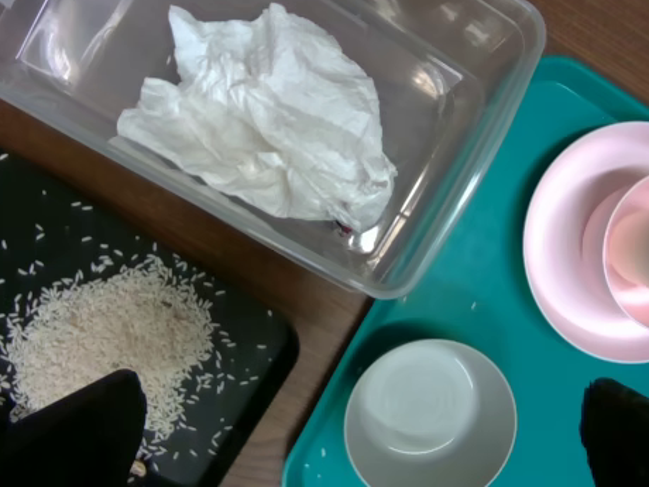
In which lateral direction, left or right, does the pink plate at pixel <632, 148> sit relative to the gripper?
right
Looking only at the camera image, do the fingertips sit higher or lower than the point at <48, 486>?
higher
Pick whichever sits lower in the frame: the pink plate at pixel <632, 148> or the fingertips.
the fingertips
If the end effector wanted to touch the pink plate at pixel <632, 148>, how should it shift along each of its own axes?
0.212 m to the right, 0.026 m down, 0.284 m forward
